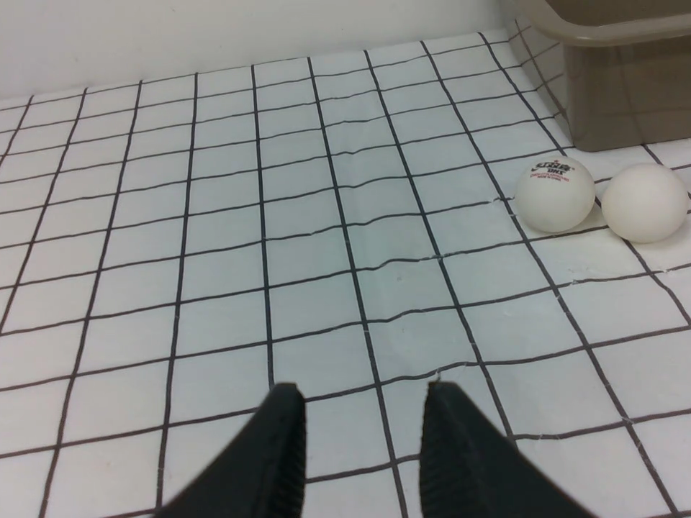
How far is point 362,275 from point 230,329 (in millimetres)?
73

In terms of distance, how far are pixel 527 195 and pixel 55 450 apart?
0.253 meters

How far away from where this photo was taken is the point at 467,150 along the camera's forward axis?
0.418 m

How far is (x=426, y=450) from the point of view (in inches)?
4.25

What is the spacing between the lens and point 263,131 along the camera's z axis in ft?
1.538

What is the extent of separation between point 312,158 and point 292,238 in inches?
3.29

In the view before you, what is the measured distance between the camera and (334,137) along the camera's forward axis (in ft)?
1.475

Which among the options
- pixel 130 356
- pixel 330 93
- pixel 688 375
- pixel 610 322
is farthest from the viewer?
pixel 330 93

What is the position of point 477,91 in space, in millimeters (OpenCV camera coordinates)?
(96, -123, 476)

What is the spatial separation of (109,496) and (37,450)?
4.5 cm

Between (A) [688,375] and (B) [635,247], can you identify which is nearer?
(A) [688,375]

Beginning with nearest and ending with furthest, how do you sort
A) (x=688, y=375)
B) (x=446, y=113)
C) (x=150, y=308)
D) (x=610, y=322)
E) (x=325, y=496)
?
(x=325, y=496) → (x=688, y=375) → (x=610, y=322) → (x=150, y=308) → (x=446, y=113)

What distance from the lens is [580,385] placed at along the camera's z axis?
0.896 ft

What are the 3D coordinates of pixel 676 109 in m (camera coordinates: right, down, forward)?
(0.190, -0.086, 0.375)

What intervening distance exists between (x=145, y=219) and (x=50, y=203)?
2.93 inches

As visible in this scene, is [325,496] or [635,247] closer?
[325,496]

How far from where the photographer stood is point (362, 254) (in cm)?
35.4

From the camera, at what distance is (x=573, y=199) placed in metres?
0.325

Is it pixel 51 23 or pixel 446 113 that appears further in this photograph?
pixel 51 23

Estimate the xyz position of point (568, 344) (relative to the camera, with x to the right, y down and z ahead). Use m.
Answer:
(0.100, 0.039, 0.290)

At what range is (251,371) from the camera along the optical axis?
0.987 feet

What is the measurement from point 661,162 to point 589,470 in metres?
0.216

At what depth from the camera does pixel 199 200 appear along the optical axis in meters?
0.412
